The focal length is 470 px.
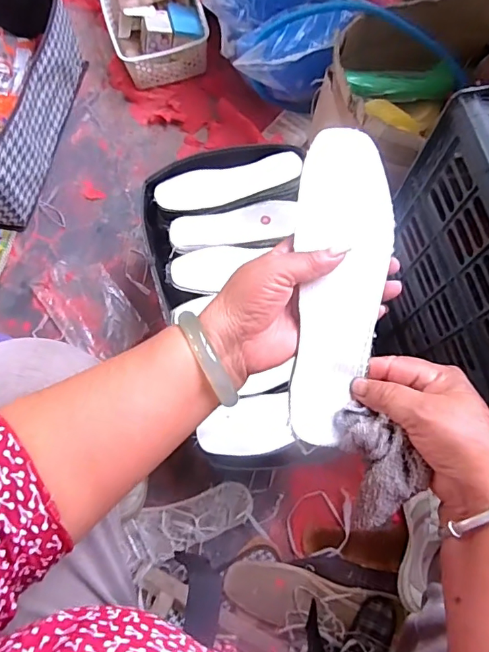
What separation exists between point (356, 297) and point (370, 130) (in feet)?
1.441

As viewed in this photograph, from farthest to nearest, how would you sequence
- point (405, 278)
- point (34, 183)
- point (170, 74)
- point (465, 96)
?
point (170, 74) → point (34, 183) → point (405, 278) → point (465, 96)

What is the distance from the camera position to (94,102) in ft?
3.298

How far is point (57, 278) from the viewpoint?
86.5cm

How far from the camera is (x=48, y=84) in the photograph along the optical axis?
2.846 feet

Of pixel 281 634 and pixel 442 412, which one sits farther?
pixel 281 634

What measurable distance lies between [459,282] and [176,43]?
799mm

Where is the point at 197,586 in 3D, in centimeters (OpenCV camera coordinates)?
(-3.4, 18.7, 34.6)

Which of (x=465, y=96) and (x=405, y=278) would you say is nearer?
(x=465, y=96)

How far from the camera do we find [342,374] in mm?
348

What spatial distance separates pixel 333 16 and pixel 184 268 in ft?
1.773

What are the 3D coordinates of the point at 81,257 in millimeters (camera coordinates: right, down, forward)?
(-307, -129, 888)

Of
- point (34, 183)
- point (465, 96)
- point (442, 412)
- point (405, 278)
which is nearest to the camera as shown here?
point (442, 412)

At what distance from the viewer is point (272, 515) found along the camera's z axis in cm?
76.4

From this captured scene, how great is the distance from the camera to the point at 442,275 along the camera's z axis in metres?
0.550

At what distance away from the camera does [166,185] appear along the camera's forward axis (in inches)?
29.48

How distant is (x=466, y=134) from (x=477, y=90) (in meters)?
0.041

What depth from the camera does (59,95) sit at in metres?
0.928

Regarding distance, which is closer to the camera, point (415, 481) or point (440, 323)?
point (415, 481)

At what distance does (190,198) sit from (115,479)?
0.539 metres

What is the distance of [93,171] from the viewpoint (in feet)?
3.100

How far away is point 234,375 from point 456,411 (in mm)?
147

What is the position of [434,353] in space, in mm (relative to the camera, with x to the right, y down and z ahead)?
(251, 36, 624)
